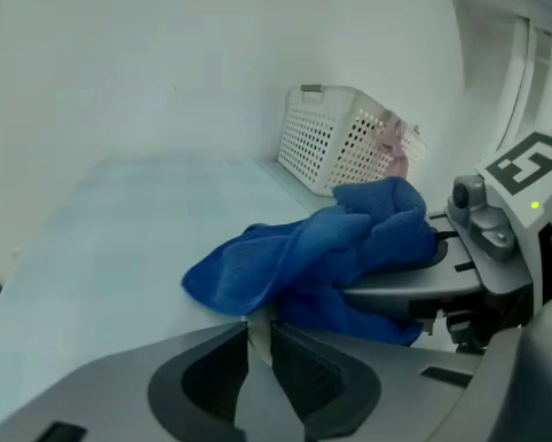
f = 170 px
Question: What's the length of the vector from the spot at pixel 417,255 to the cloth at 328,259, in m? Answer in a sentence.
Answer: Measured point to point, the spot at pixel 417,255 and the cloth at 328,259 are 0.057 metres apart.

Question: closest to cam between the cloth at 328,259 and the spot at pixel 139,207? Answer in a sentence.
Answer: Between the cloth at 328,259 and the spot at pixel 139,207, the one that comes first in depth is the cloth at 328,259.

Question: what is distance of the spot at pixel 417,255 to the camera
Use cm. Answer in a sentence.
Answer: The spot at pixel 417,255 is at a depth of 9.0 centimetres.

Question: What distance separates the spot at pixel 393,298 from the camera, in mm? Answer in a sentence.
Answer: Looking through the camera, the spot at pixel 393,298 is about 86 millimetres away.

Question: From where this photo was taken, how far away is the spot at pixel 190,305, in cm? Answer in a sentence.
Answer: Looking through the camera, the spot at pixel 190,305 is about 12.6 centimetres away.

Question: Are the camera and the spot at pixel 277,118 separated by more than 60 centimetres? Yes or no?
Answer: No

